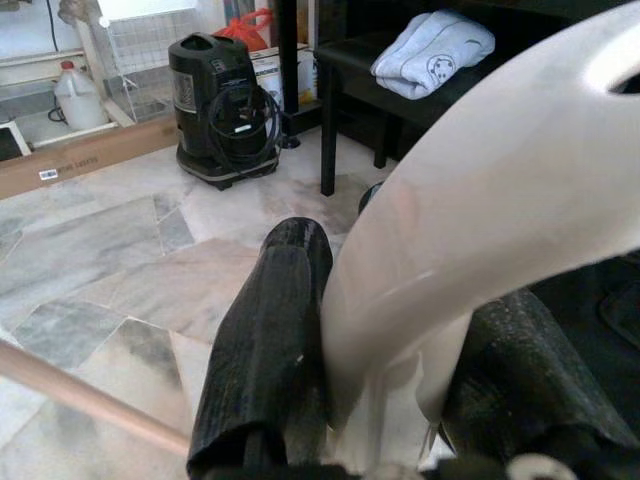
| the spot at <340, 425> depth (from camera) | 69 mm |
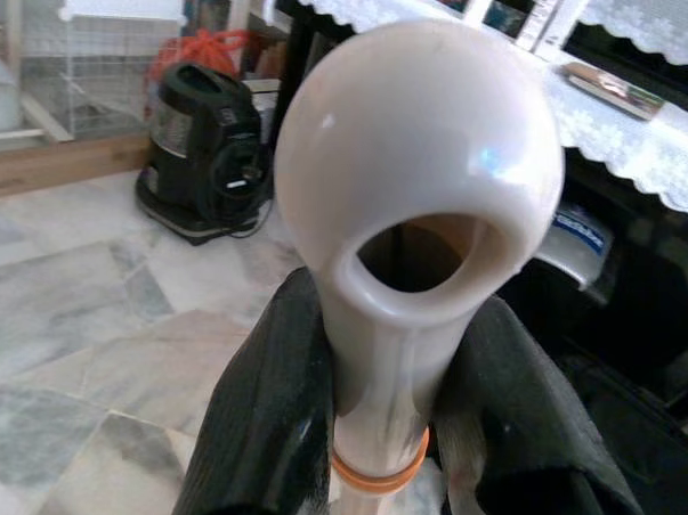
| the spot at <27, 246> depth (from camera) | 1061 mm |
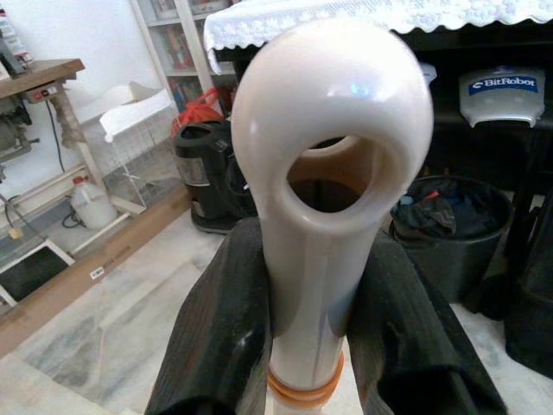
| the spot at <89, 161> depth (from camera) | 1527 mm |
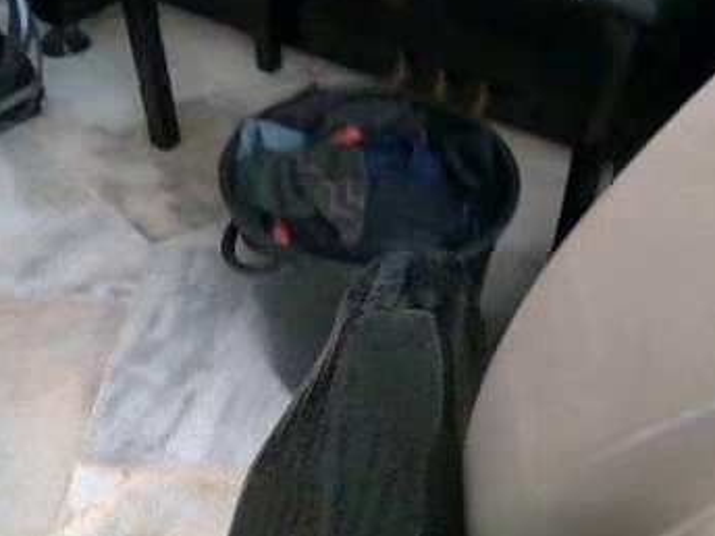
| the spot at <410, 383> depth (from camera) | 65 mm |
